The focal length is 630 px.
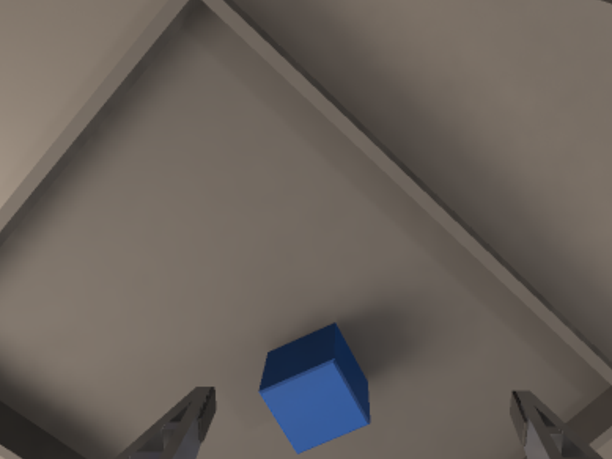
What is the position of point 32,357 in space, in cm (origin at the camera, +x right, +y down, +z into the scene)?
(-11.1, 5.3, 27.0)

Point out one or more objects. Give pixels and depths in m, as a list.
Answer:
- block (315, 389): 0.232 m
- tray (225, 272): 0.253 m

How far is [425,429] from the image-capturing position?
0.890 ft

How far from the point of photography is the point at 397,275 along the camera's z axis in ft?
0.819

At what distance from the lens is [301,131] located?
0.768 ft

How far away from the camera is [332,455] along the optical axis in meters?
0.278

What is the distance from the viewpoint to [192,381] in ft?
0.884

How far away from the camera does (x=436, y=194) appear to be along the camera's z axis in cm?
24.1

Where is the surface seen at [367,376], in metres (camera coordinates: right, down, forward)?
(0.026, 0.062, 0.264)

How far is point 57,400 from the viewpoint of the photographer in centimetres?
27.6

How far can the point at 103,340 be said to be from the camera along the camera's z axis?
10.46 inches
